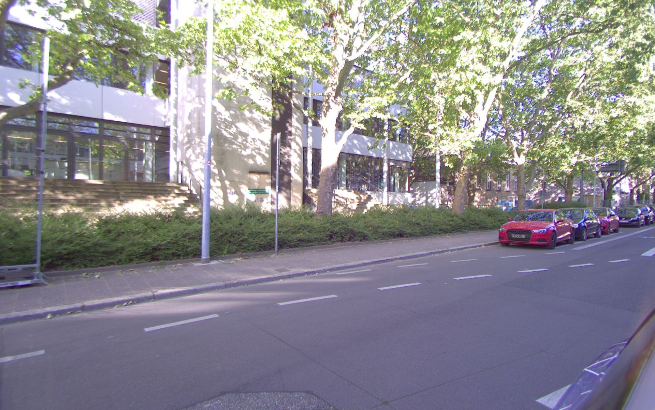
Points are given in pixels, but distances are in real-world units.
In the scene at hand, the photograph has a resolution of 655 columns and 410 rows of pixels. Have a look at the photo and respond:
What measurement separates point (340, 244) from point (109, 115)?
14.8m

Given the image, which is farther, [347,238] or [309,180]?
[309,180]

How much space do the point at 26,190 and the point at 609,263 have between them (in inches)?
715

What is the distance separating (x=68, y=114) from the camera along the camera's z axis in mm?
16929

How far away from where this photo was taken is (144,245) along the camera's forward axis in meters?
7.43

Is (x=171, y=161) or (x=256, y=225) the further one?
(x=171, y=161)

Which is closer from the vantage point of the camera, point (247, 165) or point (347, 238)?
point (347, 238)

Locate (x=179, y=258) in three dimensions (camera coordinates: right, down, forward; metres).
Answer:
(-3.32, 1.27, 7.81)

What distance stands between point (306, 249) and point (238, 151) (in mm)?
9047

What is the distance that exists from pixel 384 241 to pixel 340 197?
893 centimetres

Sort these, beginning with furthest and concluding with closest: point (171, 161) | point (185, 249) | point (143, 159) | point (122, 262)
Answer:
point (143, 159), point (171, 161), point (185, 249), point (122, 262)

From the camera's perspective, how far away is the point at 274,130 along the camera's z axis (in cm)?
1871

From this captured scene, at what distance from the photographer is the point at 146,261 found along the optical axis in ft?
24.2

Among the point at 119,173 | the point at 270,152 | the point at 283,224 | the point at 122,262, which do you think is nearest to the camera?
the point at 122,262

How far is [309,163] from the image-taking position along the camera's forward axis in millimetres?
21443

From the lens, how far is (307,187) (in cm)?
2111

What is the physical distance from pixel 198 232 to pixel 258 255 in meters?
1.61

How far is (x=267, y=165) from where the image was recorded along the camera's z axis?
60.4 feet

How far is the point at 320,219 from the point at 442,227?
6.69 meters

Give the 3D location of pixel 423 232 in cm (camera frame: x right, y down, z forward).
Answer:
(421, 125, 1413)

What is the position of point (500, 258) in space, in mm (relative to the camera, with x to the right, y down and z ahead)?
(5065, 1561, 9637)

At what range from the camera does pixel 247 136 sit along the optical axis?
694 inches

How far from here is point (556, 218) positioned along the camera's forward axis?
41.3 ft
